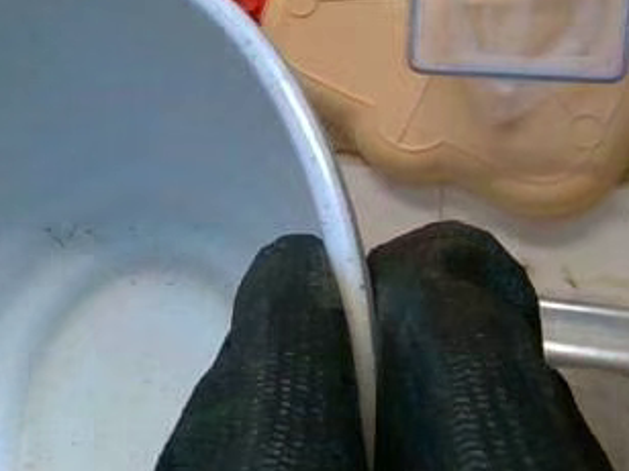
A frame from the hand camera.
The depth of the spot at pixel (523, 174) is 51.6 cm.
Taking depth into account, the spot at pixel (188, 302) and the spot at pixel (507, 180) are 38.9 cm apart.
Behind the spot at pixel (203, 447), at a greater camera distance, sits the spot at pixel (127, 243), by 11.0 cm.
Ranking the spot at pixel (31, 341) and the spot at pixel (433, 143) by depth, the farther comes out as the spot at pixel (433, 143).
